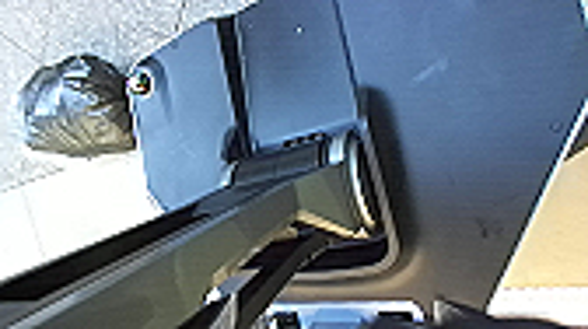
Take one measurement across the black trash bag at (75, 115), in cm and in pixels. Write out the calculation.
True span: about 22.0 cm
Edges: (66, 61), (83, 154)
Apparent span = sqrt((83 - 66)^2 + (154 - 61)^2) = 95 px
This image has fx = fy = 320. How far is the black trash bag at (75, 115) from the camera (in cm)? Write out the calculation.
Distance = focal length * true span / apparent span = 320 * 22.0 / 95 = 74.1 cm
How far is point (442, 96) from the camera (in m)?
0.361
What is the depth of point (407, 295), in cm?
38.1
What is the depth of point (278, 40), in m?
0.487
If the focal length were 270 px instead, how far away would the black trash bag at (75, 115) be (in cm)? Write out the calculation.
Distance = focal length * true span / apparent span = 270 * 22.0 / 95 = 62.5 cm
